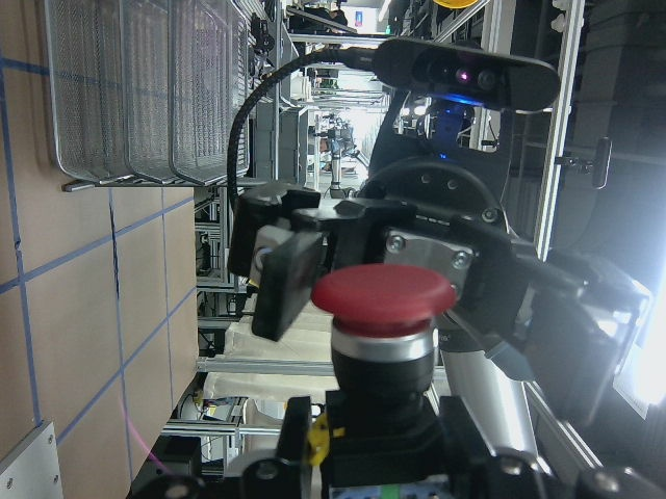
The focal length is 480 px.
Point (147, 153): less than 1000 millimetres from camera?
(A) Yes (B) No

A

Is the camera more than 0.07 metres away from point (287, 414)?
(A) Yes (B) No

A

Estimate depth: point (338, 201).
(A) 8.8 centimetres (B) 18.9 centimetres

B

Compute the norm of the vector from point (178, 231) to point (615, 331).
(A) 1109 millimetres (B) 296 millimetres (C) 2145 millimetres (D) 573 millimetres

A

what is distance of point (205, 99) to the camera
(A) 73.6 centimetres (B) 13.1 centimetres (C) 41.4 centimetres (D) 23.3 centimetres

A

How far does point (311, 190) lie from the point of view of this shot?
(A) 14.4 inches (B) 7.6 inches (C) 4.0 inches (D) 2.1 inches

B

